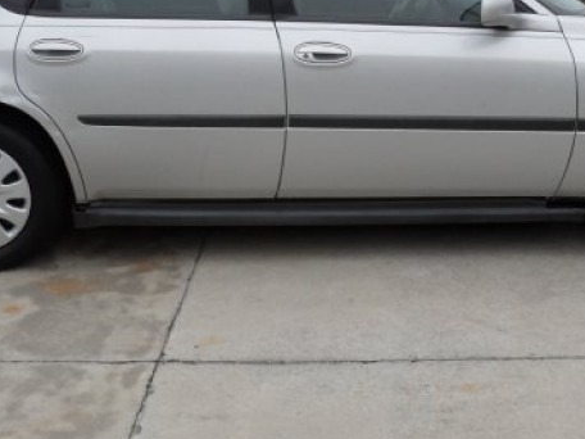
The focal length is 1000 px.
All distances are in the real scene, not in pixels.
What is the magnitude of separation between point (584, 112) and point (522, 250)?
725 millimetres

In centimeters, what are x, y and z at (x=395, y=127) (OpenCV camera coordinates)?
(42, -38, 408)

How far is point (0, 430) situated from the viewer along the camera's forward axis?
3.07 metres

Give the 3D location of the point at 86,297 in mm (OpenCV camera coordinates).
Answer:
(-831, 309, 4058)

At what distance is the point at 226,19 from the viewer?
13.5 feet

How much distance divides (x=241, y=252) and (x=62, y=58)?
1192 millimetres

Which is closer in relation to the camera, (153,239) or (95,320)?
(95,320)

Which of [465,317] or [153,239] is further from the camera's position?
[153,239]

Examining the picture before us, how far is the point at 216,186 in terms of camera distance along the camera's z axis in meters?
4.23

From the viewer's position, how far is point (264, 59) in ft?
13.2

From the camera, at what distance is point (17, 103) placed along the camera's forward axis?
4.07 m

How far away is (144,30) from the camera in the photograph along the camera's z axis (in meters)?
4.07

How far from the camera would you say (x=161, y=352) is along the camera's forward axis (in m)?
3.56

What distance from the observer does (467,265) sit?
4327mm

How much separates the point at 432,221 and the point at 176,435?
166cm

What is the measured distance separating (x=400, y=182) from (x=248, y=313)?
88 centimetres

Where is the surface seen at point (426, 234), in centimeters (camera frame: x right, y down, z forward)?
(63, 7, 471)

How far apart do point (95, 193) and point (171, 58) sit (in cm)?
69

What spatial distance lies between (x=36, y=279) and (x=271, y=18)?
4.86ft

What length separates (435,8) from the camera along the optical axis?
4143 mm
